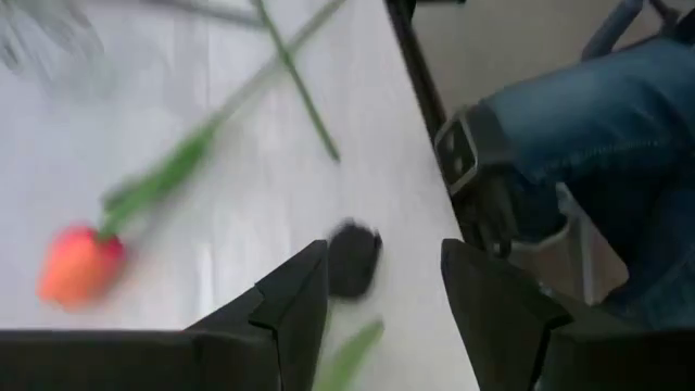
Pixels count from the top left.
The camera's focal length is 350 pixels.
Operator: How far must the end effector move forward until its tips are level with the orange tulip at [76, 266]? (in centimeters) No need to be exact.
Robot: 7 centimeters.
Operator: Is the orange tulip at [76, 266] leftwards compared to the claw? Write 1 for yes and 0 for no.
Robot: 1
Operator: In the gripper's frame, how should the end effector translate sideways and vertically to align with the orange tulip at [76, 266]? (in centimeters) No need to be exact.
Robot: Left: 16 centimeters; down: 4 centimeters.
